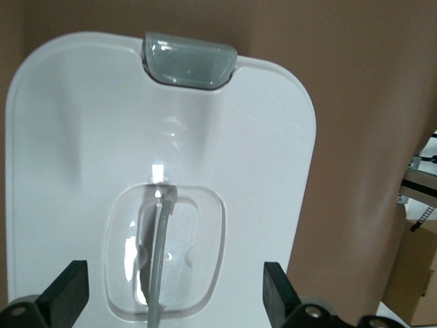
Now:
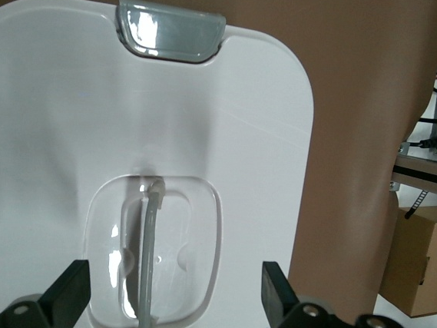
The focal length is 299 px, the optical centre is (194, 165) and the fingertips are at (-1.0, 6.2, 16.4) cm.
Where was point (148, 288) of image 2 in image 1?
[158, 281]
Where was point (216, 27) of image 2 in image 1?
[229, 59]
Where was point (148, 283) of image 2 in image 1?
[158, 276]
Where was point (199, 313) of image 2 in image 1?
[202, 304]
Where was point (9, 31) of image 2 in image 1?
[53, 64]
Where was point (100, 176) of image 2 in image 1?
[122, 183]
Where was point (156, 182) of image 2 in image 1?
[169, 190]
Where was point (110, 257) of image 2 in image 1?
[128, 252]
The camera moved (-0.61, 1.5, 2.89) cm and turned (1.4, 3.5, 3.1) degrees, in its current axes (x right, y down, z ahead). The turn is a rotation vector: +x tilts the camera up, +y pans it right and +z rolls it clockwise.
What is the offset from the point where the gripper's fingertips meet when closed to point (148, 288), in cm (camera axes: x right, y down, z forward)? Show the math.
In image 1: (158, 281)
Lens distortion: small
With the camera's turn undone = (158, 281) rotated by (-1.4, -3.5, -3.1) degrees = (146, 293)
Parallax in y = 293 - 288 = 5 px, too small to triangulate
Estimated depth ~ 19.2 cm
Right of the camera = (x - centre x) * depth / focal length = (148 - 194) * 19.2 / 299 = -3.0 cm
Down from the camera = (y - centre y) * depth / focal length = (288 - 165) * 19.2 / 299 = 7.9 cm
Offset = (right, down, depth) - fingertips = (-3.0, 7.9, 19.2) - (-1.0, 6.2, 16.4) = (-2.0, 1.7, 2.8) cm
Would the fingertips close on that exact spot? no
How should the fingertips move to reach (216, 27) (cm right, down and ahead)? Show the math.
In image 1: (229, 59)
Lens distortion: small
With the camera's turn undone = (229, 59) rotated by (-1.4, -3.5, -3.1) degrees = (205, 66)
Parallax in y = 66 - 27 = 39 px
Pixels from centre = 66 - 165 = -99 px
Depth = (focal length * move down - pixels from centre * move ahead) / parallax = (299 * 1.5 - (-99) * 2.89) / 39 = (448.5 - (-286.11)) / 39 = 734.61 / 39 = 18.8 cm
Right of the camera = (x - centre x) * depth / focal length = (216 - 194) * 18.8 / 299 = 1.4 cm
Down from the camera = (y - centre y) * depth / focal length = (27 - 165) * 18.8 / 299 = -8.7 cm
Offset = (right, down, depth) - fingertips = (1.4, -8.7, 18.8) - (-1.0, 6.2, 16.4) = (2.4, -14.9, 2.4) cm
Would the fingertips close on that exact spot? no
